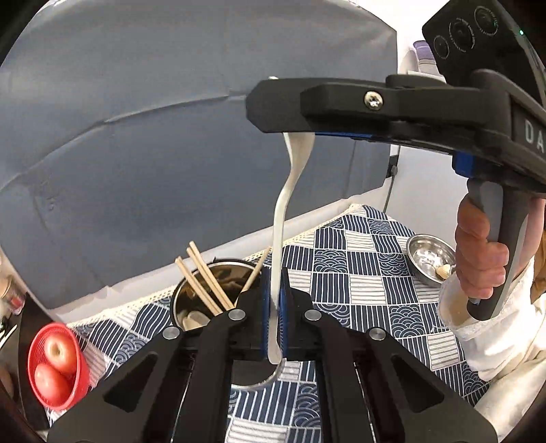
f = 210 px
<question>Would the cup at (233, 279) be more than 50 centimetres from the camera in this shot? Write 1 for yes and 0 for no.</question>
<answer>0</answer>
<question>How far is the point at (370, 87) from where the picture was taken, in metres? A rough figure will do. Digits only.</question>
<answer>0.04</answer>
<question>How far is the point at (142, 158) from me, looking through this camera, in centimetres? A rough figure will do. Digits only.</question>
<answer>28</answer>
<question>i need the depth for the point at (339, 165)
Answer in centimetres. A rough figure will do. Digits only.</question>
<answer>54</answer>
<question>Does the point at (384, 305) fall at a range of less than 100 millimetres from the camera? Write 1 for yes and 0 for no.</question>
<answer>0</answer>
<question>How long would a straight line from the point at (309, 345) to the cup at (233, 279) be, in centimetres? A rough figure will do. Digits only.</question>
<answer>16</answer>
